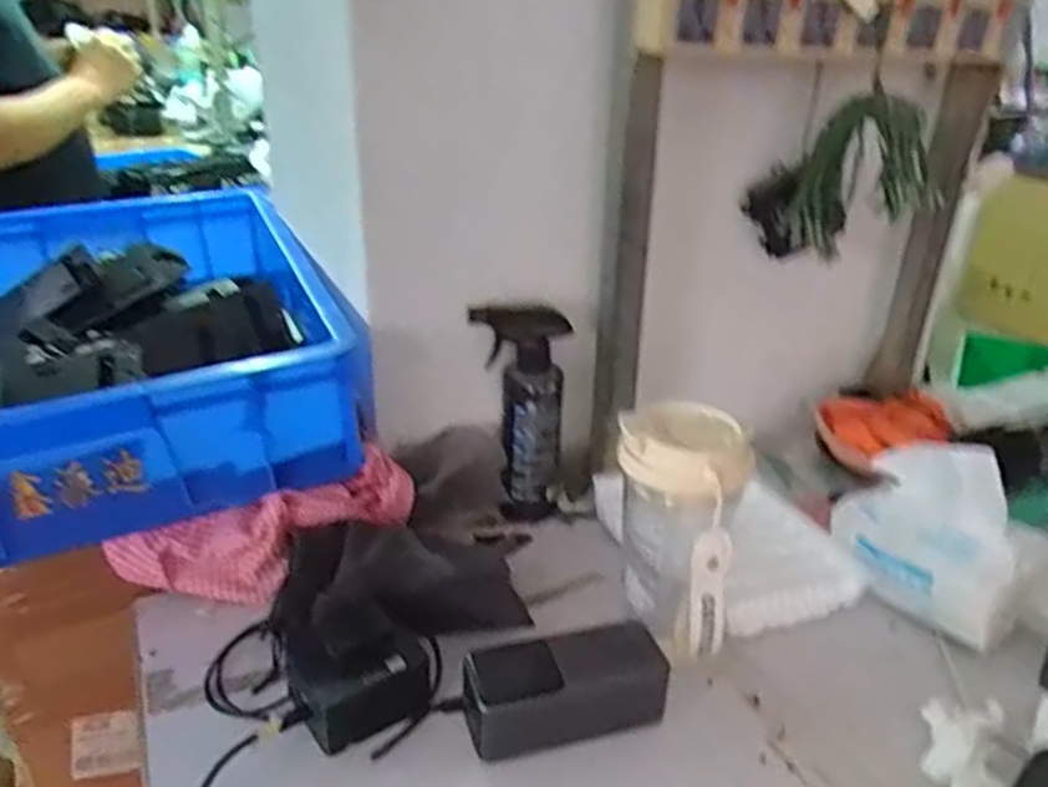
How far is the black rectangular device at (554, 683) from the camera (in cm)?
54.1
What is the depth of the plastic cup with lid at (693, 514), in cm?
56.9
